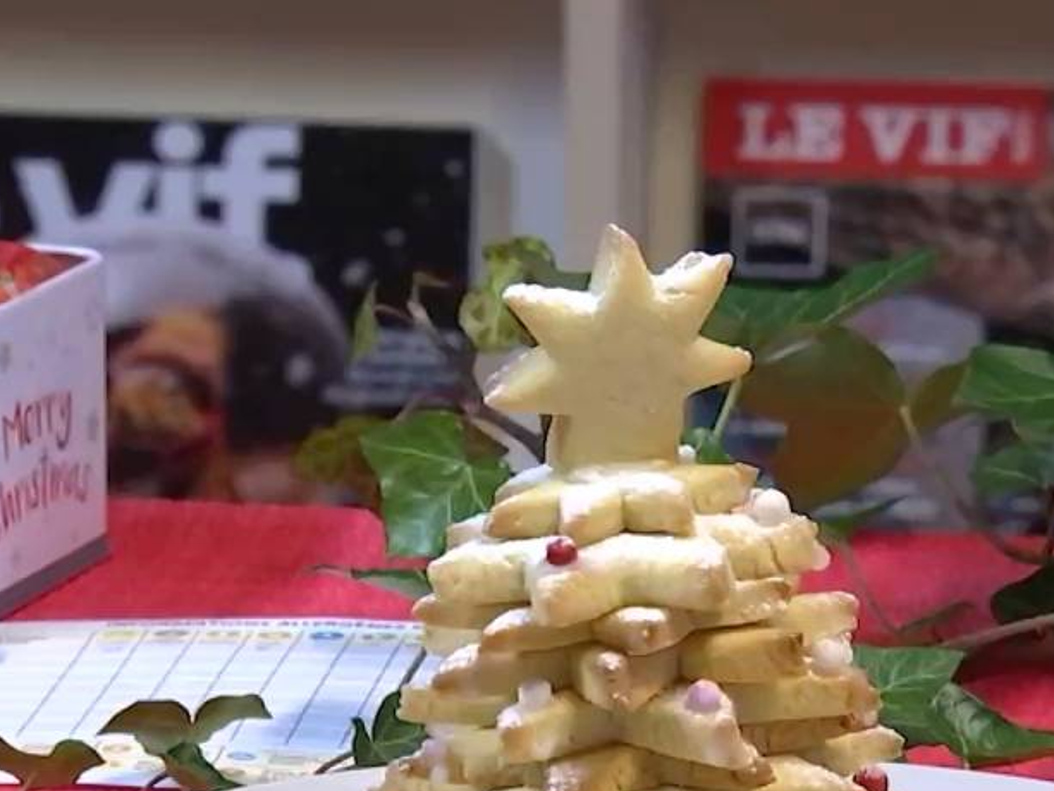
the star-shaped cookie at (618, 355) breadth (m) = 0.048
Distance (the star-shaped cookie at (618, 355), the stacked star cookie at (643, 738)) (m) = 0.073
